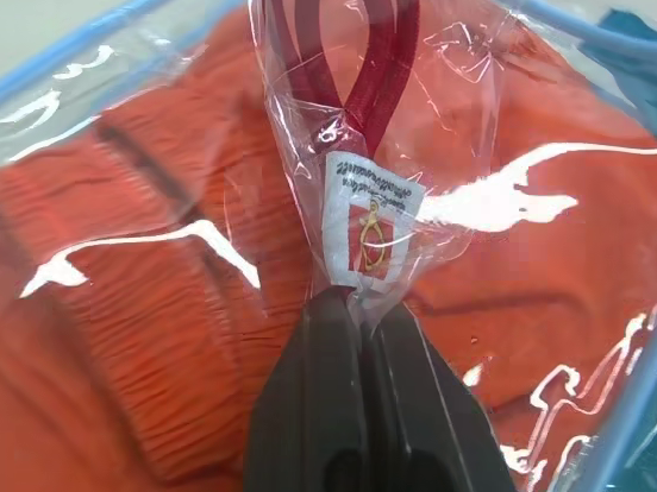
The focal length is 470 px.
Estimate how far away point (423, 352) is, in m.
0.071
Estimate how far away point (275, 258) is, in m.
0.104
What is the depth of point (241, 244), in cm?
10.5
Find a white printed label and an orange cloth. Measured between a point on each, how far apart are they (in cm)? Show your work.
White printed label: pixel (373, 205), depth: about 8.9 cm
Orange cloth: pixel (185, 344), depth: about 9.7 cm
Difference across the image: about 4.7 cm
Depth difference = 9.7 - 8.9 = 0.8 cm
Distance = sqrt(difference across the image^2 + depth difference^2) = sqrt(4.7^2 + 0.8^2) = 4.8 cm
